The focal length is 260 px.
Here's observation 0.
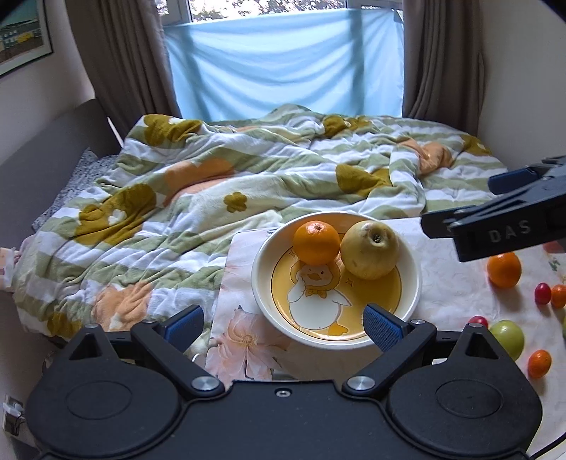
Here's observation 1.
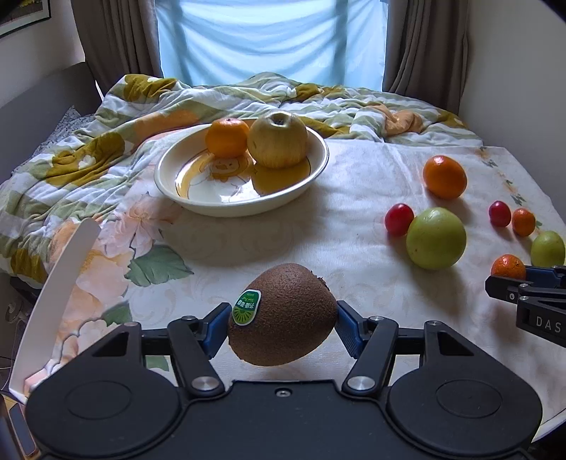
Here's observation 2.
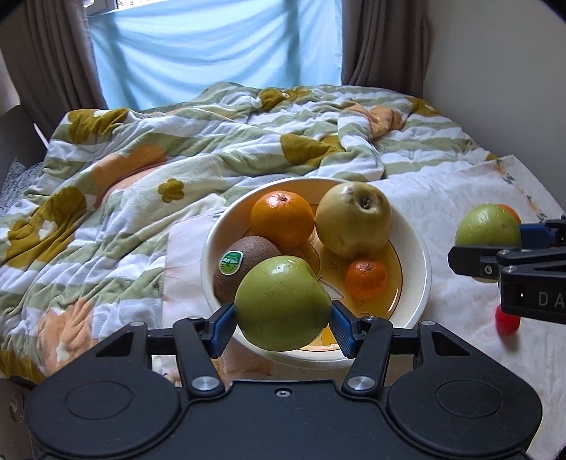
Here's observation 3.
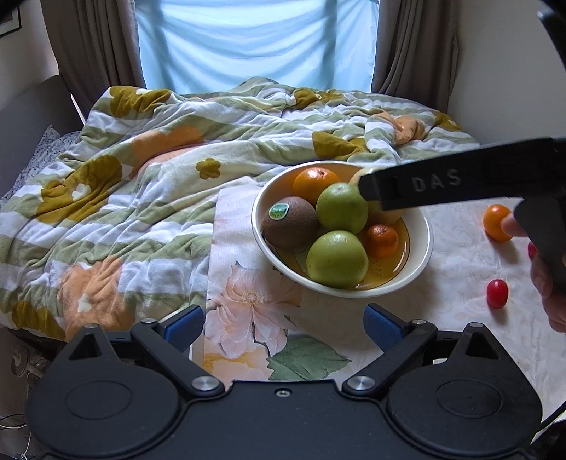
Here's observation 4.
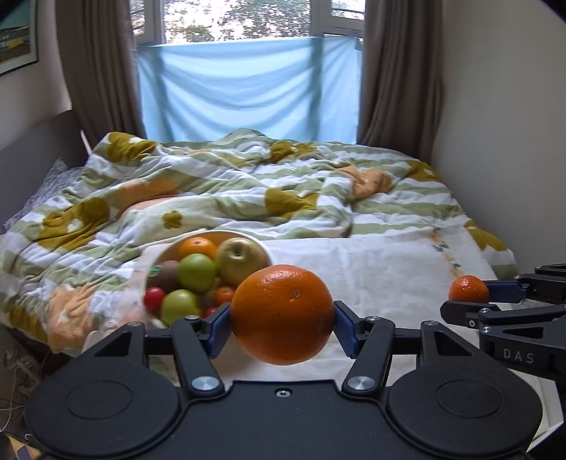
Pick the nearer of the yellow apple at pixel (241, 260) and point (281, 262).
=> The yellow apple at pixel (241, 260).
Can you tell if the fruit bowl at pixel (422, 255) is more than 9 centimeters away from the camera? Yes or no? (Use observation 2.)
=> Yes.
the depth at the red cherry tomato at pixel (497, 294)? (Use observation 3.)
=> ~21.5 centimeters.
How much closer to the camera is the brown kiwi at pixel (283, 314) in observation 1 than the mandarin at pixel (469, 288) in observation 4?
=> 5.5 centimeters.
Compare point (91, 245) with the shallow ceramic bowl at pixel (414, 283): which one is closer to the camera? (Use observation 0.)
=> The shallow ceramic bowl at pixel (414, 283).
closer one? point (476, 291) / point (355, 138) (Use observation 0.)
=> Point (476, 291).
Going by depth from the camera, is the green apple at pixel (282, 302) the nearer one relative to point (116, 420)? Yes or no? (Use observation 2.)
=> No.
